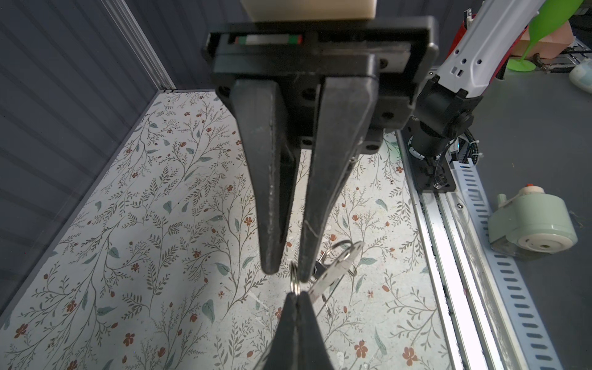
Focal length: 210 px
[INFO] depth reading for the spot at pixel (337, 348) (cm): 29.2
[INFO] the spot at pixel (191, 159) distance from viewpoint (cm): 51.0
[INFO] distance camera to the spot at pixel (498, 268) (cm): 32.4
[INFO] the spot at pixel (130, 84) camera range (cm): 61.5
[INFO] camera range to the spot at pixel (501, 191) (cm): 39.1
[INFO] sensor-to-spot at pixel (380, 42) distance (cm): 8.4
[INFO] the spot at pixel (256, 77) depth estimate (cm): 8.9
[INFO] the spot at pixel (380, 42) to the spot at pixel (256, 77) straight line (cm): 5.2
